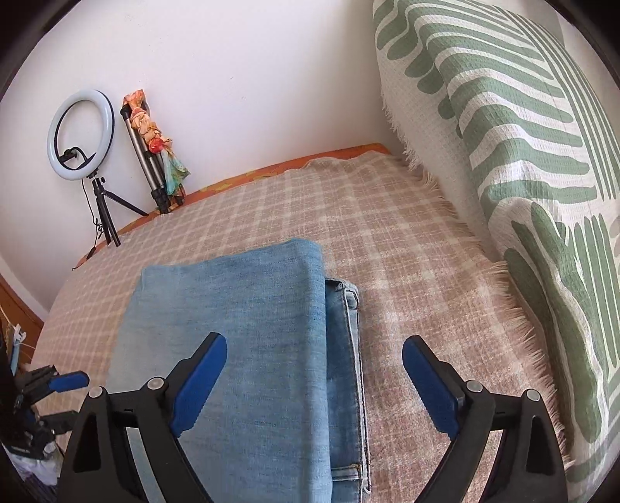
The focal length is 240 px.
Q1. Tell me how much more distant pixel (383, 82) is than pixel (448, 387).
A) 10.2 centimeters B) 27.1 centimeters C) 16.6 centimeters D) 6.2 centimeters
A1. B

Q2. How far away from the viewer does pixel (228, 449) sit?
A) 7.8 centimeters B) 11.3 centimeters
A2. B

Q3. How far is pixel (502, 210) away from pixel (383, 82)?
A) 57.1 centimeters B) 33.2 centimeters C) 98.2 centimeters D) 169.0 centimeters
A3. B

